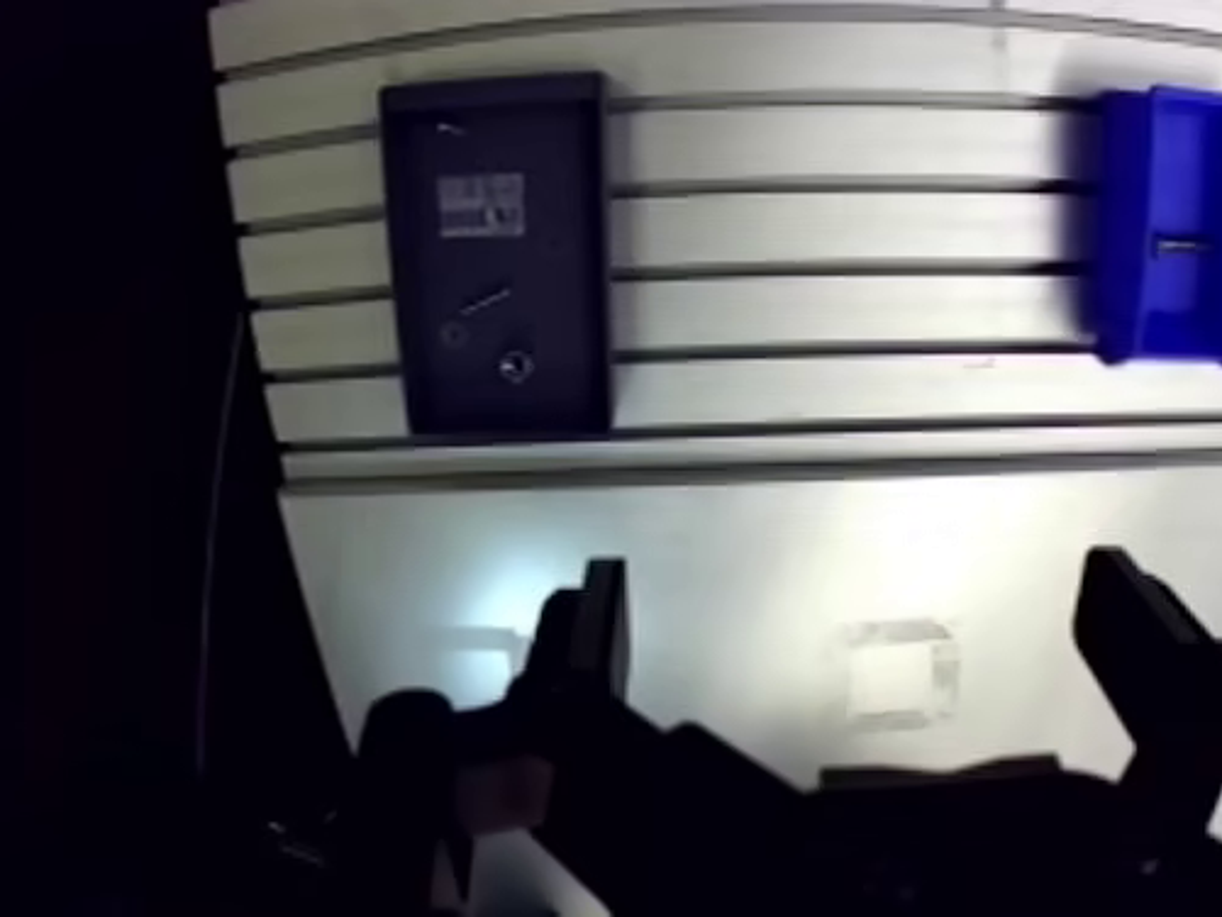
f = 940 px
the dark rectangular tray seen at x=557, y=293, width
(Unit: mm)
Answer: about 126 mm
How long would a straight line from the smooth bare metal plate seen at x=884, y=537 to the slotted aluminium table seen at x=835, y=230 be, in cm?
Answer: about 19.8 cm
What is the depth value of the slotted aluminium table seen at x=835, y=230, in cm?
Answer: about 52.4 cm
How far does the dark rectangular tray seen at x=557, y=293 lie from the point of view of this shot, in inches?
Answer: about 21.1 in
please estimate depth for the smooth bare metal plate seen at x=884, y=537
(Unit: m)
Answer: about 0.592 m
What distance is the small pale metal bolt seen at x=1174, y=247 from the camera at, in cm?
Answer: about 51.3 cm
